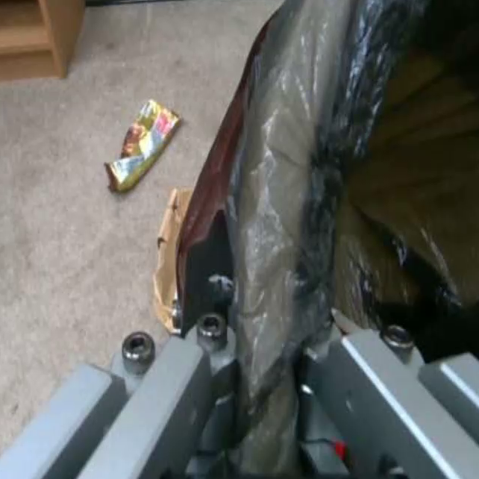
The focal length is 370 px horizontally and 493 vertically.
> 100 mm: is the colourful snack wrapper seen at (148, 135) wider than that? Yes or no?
No
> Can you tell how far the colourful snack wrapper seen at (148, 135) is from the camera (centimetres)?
The depth is 69.5 cm.
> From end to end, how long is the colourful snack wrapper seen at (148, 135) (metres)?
It's about 0.185 m long.
